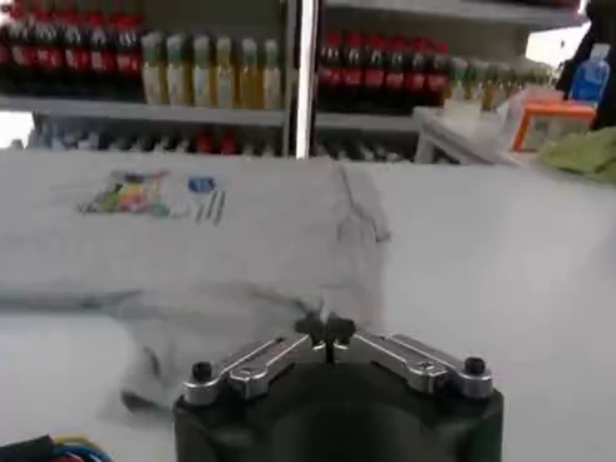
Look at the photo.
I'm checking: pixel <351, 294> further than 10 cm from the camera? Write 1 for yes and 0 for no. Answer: 1
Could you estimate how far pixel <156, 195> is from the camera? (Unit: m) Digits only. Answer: 0.476
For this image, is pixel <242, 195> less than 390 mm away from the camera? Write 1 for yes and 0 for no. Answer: 0
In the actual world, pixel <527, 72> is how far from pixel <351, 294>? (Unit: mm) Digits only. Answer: 1415
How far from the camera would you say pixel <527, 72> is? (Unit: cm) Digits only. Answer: 139.7
